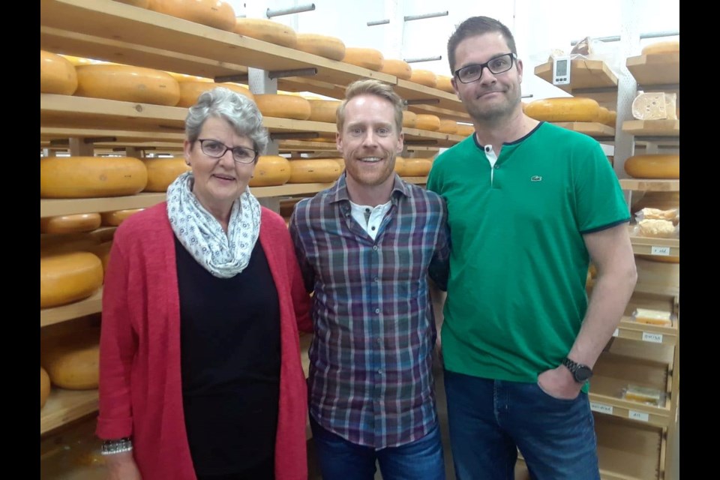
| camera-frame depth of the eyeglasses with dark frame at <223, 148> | 1.5m. |
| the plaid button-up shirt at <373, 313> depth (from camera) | 1.6m. |
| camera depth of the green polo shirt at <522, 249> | 1.6m. |
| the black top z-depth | 1.5m. |
